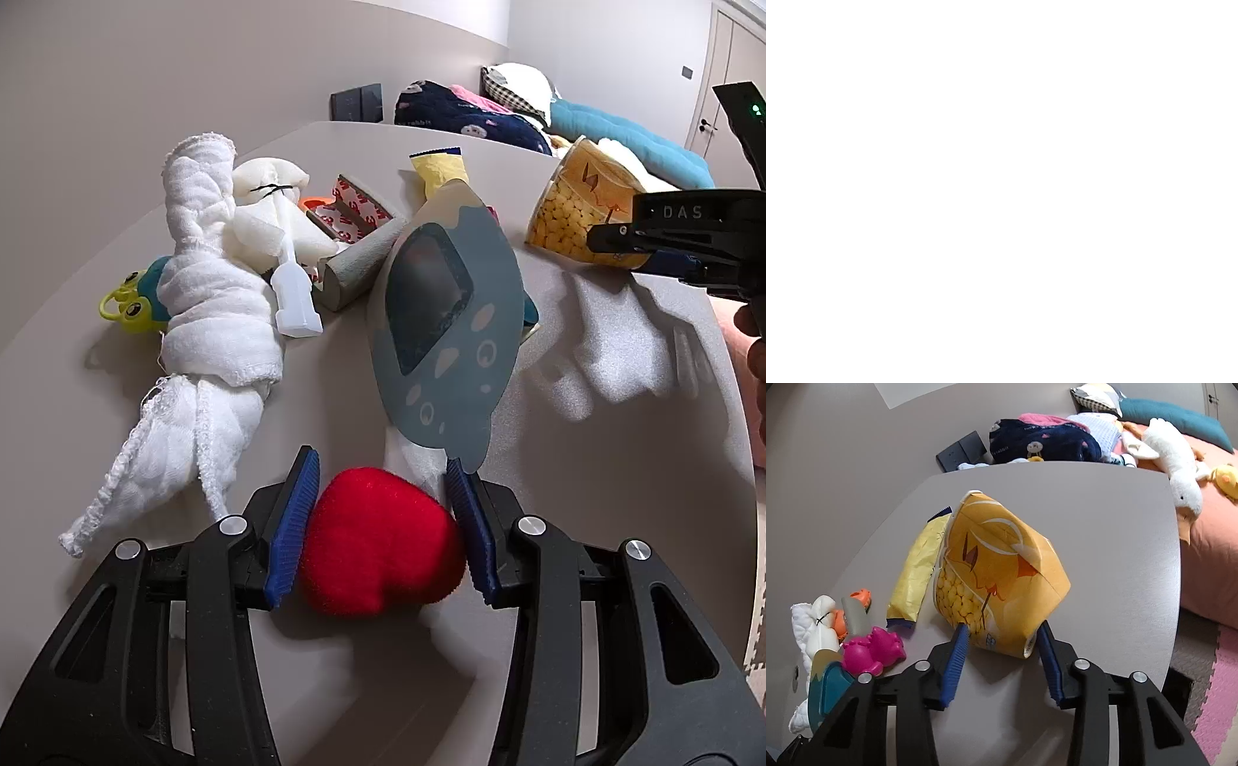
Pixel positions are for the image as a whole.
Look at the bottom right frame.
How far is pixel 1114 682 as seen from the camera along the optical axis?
2.61 inches

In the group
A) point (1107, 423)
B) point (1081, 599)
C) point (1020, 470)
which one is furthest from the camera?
point (1107, 423)

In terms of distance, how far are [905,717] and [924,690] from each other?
0.056 feet

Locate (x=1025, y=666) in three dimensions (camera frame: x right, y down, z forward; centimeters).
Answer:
(1.5, 5.8, 11.6)

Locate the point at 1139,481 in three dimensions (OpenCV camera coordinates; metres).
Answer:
(0.163, -0.111, 0.177)

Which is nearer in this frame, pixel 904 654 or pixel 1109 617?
pixel 1109 617

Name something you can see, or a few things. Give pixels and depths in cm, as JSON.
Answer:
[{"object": "orange toy", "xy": [860, 597], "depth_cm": 19.7}, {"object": "pink toy", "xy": [871, 650], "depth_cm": 13.0}, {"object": "crushed yellow corn-print paper cup", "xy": [995, 572], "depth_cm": 10.7}, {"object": "yellow wrapper", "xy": [918, 572], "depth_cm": 18.2}, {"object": "table", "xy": [1115, 552], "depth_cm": 13.9}]

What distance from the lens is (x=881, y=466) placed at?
0.328m

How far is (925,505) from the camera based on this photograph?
0.324m

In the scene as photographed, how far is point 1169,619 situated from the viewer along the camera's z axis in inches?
3.74

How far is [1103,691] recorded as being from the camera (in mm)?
58

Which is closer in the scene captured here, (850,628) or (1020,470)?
(850,628)

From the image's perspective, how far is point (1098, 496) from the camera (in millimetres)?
184

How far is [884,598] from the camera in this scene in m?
0.210

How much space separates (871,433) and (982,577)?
435 millimetres

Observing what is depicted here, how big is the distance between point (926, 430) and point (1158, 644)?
569 millimetres

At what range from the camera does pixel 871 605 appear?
0.706 ft

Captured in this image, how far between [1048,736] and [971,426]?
2.225 feet
